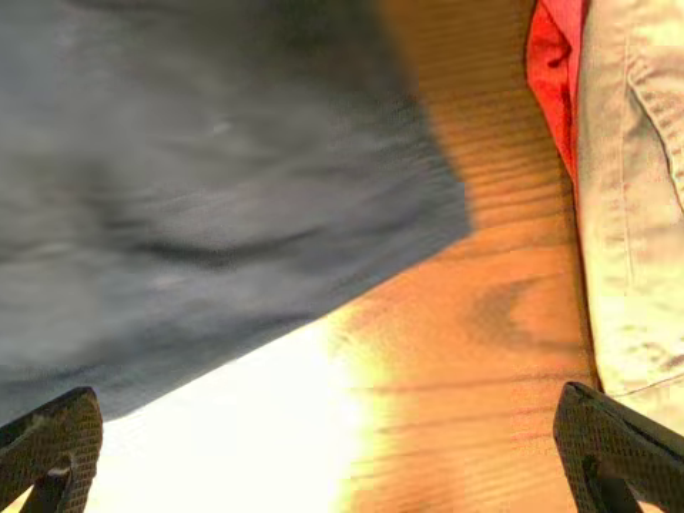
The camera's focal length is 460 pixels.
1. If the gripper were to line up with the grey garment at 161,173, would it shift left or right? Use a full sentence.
To reach the grey garment at 161,173, the hand has to go left.
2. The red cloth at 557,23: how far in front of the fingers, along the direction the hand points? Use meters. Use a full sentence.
Counting only the direction the gripper points, the red cloth at 557,23 is ahead of the jaw tips by 0.154 m.
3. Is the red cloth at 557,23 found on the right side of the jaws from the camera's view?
Yes
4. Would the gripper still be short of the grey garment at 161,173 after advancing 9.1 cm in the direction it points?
Yes
